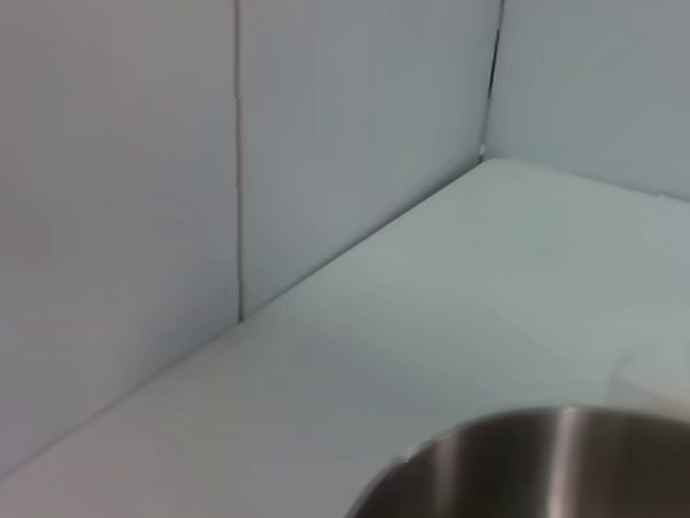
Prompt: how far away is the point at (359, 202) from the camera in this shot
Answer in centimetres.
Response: The depth is 67.0 cm.

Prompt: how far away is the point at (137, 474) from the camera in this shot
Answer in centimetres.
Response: The depth is 44.9 cm.

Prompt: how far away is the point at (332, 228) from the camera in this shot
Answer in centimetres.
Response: The depth is 64.6 cm.

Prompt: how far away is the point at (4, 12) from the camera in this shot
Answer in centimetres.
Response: The depth is 36.4 cm.

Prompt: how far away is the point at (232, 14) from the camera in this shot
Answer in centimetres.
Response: The depth is 48.0 cm.

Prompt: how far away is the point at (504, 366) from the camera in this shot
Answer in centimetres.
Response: The depth is 53.7 cm.

